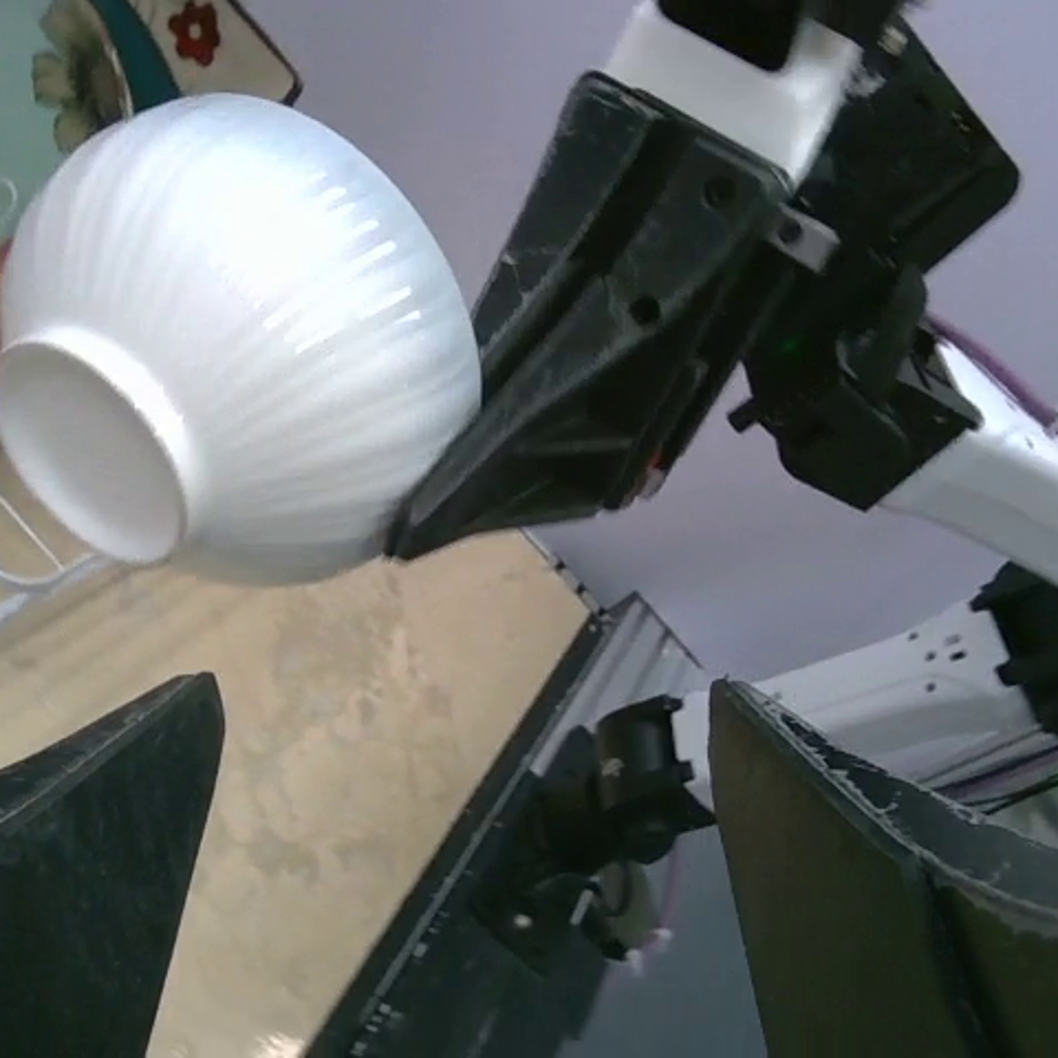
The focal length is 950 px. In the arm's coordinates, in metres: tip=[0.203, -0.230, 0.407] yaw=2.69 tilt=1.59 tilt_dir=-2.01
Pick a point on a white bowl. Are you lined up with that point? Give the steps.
White bowl: at (239, 375)
Spot straight below the gripper: left of the image
Error right in the image ≈ -0.041 m (as if seen from straight overhead; perspective puts the point's pixel right of the landing spot)
Error up in the image ≈ 0.072 m
Image right, in the arm's axes = (cos(yaw), sin(yaw)) = (cos(2.69), sin(2.69)) = (-0.900, 0.436)
Image up, in the arm's axes = (-sin(yaw), cos(yaw)) = (-0.436, -0.900)
Move = error right * image right + error up * image up = -0.041 * (-0.900, 0.436) + 0.072 * (-0.436, -0.900) = (0.006, -0.083) m
Target = tip + move = (0.203, -0.230) + (0.006, -0.083) = (0.209, -0.313) m
Distance to move = sqrt(0.006^2 + (-0.083)^2) = 0.083 m
Lined up (within 0.02 m)? 0.083 >= 0.02, so no
